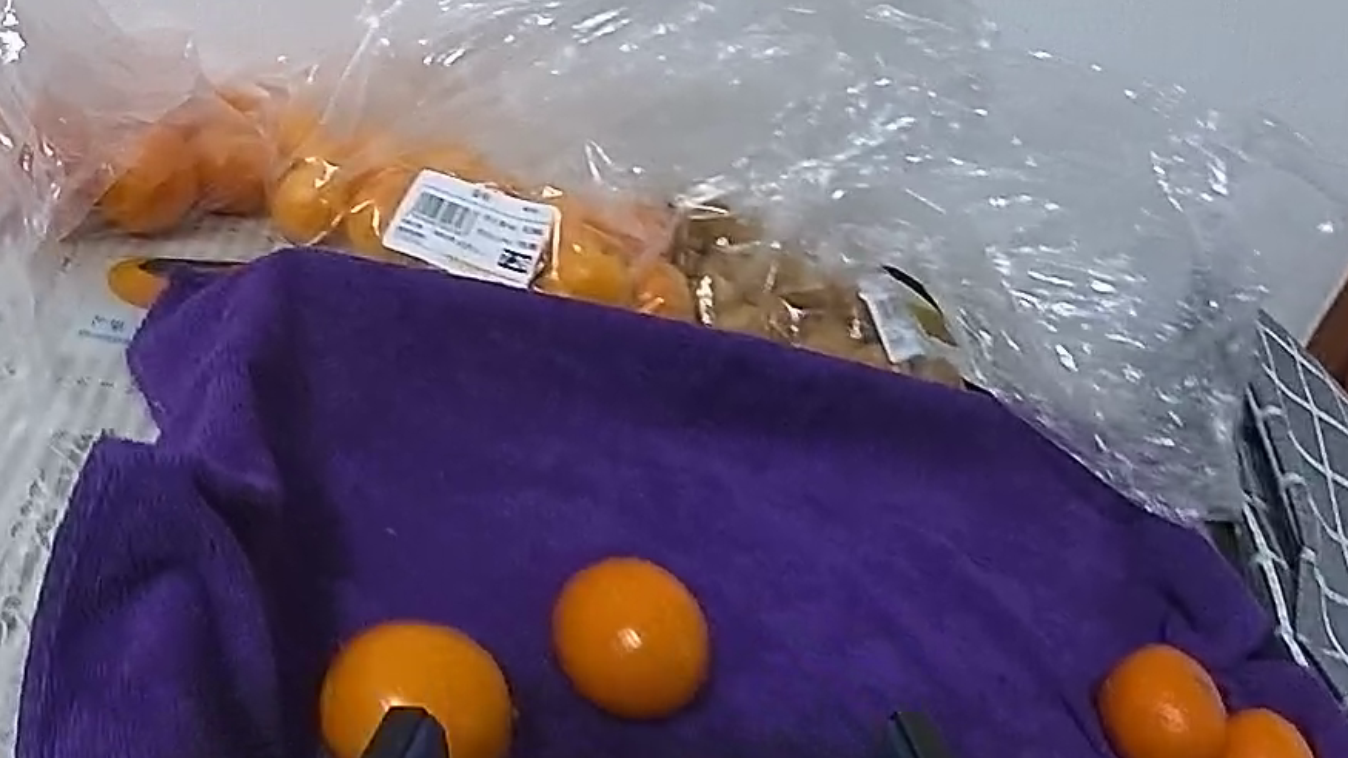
Input: Which way would a fan aimed from the orange-yellow fruit at <1157, 707> at the small orange at <627, 624> push the air, right or left as seen by the camera?
A: left B: right
Output: A
Input: To slide the orange-yellow fruit at <1157, 707> until it touches the small orange at <627, 624>, which way, left or right, must the orange-yellow fruit at <1157, 707> be pushed as seen in the image?
A: right B: left
Output: B
Input: Were the purple towel at <379, 442> exchanged with an item placed at the very middle of the picture, in which direction, right or left, would the item be carried?
A: left B: right
Output: A
